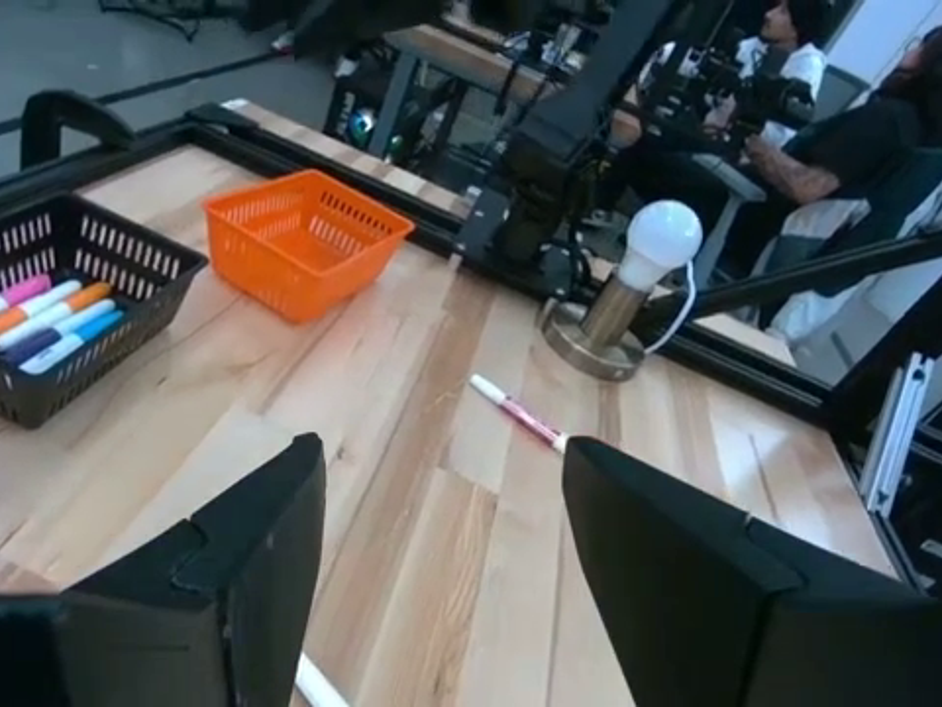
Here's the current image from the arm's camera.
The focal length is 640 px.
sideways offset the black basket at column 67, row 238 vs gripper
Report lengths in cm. Left 22.8 centimeters.
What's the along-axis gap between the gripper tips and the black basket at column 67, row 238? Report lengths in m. 0.326 meters.
